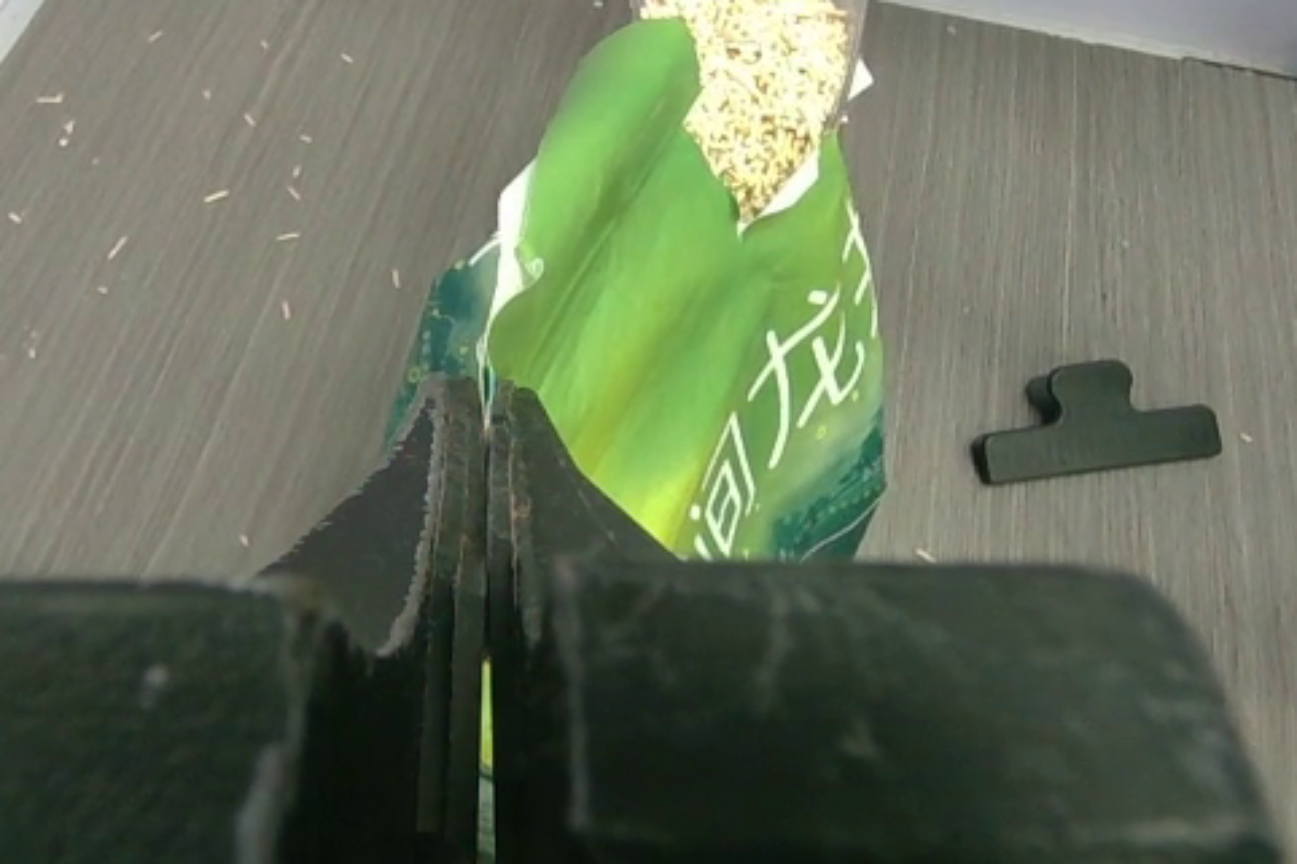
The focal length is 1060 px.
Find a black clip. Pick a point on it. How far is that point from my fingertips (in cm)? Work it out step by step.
Where the fingertips would meet: at (481, 407), depth: about 14.9 cm
Black clip: at (1091, 432), depth: about 43.4 cm
Forward = object depth - fingertip depth = 43.4 - 14.9 = 28.5 cm
Right of the fingertips: about 24.6 cm
Down from the fingertips: about 4.6 cm
Straight-line distance = sqrt(forward^2 + right^2 + down^2) = sqrt(28.5^2 + 24.6^2 + 4.6^2) = 37.9 cm
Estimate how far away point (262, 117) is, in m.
0.542
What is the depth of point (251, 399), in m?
0.463
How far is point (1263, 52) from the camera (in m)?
0.591
